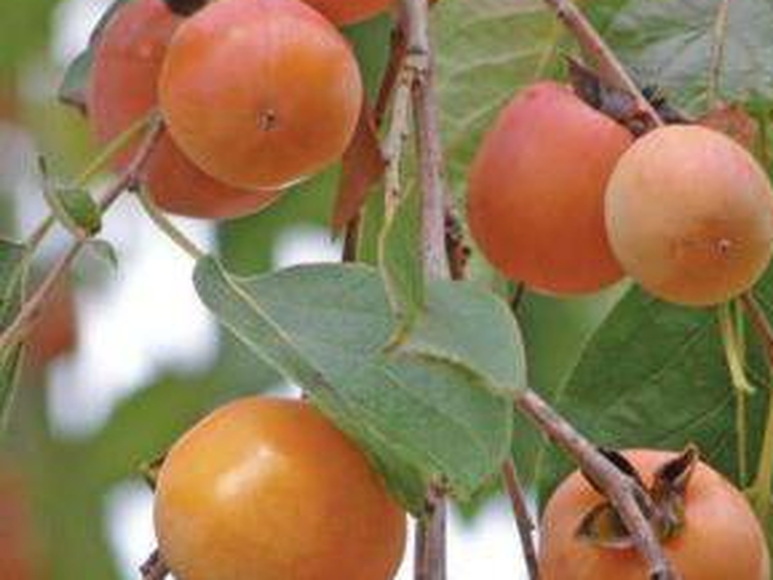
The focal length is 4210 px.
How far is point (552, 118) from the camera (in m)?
0.72
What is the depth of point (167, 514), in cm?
66.6
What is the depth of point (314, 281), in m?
0.68
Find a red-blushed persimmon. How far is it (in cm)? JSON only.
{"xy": [276, 522], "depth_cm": 65.7}
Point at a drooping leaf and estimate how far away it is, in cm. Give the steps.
Position in the image: (365, 372)
Edges: (204, 260), (493, 471)
Size in pixels = √((493 - 204)² + (471 - 260)²) = 358 px
True size ≈ 5.6 cm
Depth = focal length · true size / size in pixels = 4210 · 5.6 / 358 = 65.9 cm
